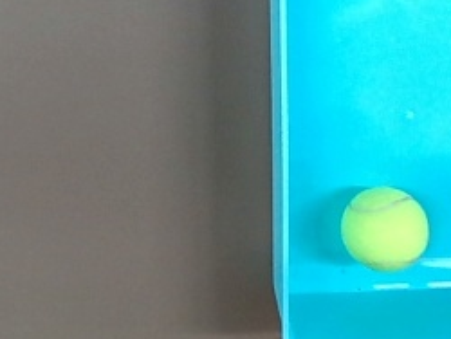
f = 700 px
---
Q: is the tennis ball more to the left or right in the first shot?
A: right
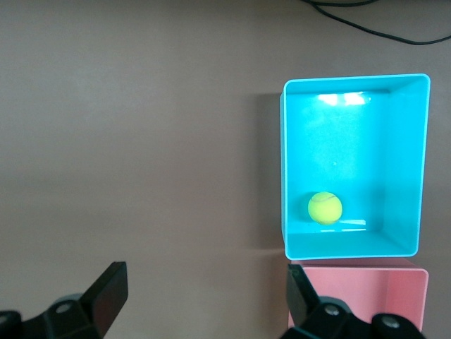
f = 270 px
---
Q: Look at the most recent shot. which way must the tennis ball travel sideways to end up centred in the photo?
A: left
